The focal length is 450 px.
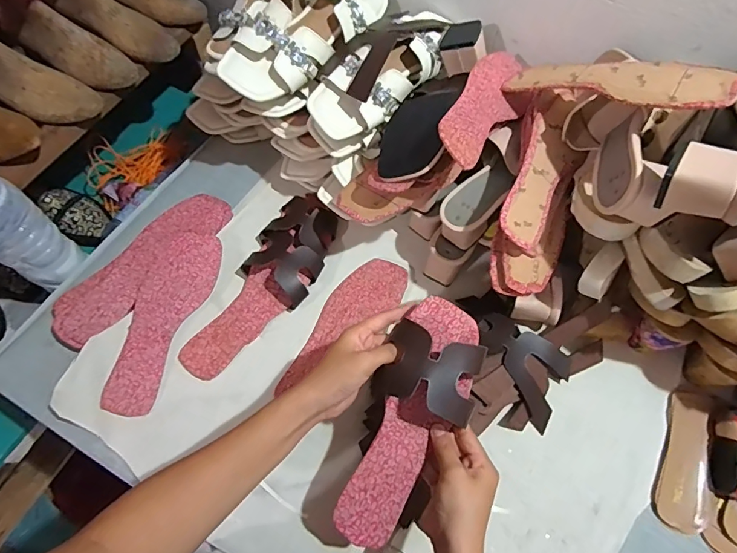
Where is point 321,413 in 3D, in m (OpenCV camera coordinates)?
(-0.043, 0.127, 0.416)

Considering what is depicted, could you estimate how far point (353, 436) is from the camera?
0.545 m

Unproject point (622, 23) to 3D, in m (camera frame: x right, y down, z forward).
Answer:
(0.298, -0.296, 0.514)

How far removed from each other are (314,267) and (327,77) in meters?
0.245

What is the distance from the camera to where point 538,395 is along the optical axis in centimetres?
57.1

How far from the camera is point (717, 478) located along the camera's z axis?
0.533m

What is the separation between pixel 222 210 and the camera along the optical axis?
650 mm

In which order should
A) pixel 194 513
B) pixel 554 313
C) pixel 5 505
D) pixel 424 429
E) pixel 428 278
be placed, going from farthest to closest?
pixel 5 505, pixel 428 278, pixel 554 313, pixel 424 429, pixel 194 513

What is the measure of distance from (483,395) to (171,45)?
2.267 feet

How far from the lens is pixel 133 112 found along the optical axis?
37.73 inches

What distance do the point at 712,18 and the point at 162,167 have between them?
0.859 metres

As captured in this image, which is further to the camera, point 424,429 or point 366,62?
point 366,62

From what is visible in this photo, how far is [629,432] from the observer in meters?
0.559

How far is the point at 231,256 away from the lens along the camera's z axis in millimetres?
627

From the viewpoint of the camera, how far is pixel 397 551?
49.8 cm

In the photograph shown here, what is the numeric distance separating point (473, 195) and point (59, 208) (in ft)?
2.283

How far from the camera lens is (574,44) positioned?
561 mm

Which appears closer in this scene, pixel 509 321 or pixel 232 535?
pixel 232 535

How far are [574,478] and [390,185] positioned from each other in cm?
41.7

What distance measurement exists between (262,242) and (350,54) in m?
0.275

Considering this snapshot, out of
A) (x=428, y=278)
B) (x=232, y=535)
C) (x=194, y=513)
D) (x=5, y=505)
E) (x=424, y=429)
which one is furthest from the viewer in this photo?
(x=5, y=505)

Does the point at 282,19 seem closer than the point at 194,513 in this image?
No

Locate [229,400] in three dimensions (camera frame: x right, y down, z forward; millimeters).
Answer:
(-173, 156, 566)
